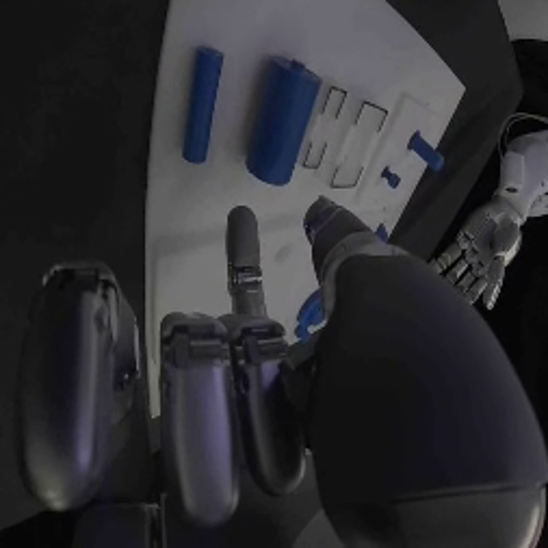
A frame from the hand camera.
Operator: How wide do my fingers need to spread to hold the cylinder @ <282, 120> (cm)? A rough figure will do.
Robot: About 3 cm.
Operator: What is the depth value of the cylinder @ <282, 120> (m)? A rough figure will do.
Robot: About 0.16 m.
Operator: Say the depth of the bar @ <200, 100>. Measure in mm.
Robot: About 135 mm.
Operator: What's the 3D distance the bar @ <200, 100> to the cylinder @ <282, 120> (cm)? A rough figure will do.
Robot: About 5 cm.
